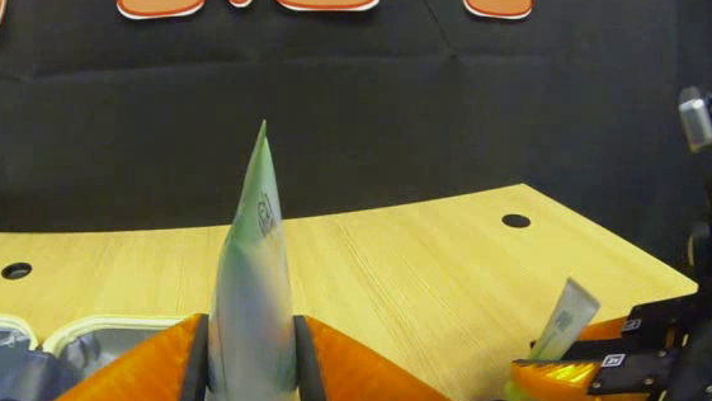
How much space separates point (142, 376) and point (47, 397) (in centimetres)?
28.8

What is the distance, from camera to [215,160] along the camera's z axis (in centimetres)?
61.9

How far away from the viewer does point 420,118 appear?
689 millimetres

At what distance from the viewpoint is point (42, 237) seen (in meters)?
0.570

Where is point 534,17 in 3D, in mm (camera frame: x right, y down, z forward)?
(356, -357, 634)

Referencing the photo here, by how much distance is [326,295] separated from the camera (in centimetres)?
54.5

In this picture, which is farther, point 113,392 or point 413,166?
point 413,166

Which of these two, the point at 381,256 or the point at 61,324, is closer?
the point at 61,324

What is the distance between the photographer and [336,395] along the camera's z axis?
0.096m

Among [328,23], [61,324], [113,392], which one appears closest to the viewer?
[113,392]

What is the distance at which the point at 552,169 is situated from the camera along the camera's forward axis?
0.847m

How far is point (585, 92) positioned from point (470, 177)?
13.54 inches

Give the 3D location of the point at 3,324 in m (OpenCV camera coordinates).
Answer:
(-0.360, 0.176, 0.298)

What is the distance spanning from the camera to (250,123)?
602 mm

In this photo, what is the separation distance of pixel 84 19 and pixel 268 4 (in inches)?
10.89

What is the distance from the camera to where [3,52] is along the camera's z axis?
1.305 feet

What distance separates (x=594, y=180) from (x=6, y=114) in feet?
4.138

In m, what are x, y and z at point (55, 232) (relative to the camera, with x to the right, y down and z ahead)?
(-0.538, 0.090, 0.595)

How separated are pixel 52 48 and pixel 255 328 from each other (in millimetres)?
592

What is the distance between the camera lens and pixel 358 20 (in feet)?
1.842

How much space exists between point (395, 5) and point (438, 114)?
0.226 m

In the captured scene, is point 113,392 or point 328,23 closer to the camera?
point 113,392

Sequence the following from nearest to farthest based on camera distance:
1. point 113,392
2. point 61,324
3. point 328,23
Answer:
point 113,392 → point 61,324 → point 328,23
